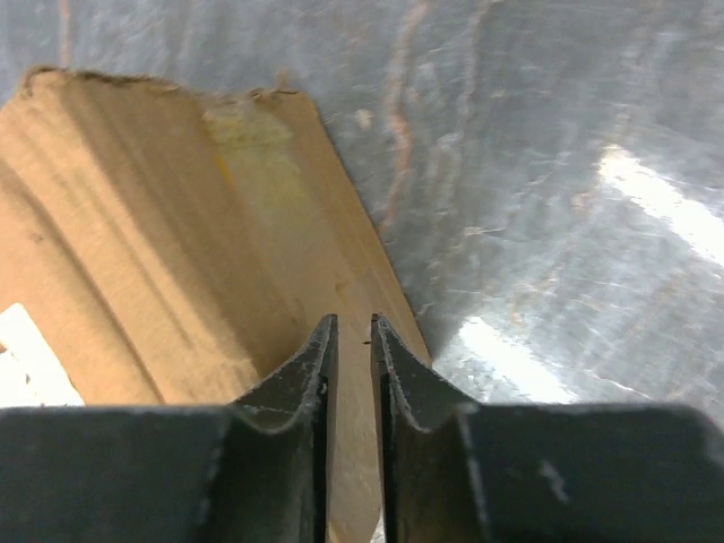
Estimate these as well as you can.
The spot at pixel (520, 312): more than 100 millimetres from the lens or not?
yep
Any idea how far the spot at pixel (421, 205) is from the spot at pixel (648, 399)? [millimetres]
~152 millimetres
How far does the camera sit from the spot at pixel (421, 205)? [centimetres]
It's 24.0 centimetres away.
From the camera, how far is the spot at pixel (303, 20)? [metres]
The camera is 0.238 metres from the spot at pixel (303, 20).
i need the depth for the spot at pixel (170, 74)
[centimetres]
Estimated at 28.2 centimetres.
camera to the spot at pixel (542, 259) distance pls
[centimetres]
I'd estimate 22.2 centimetres.
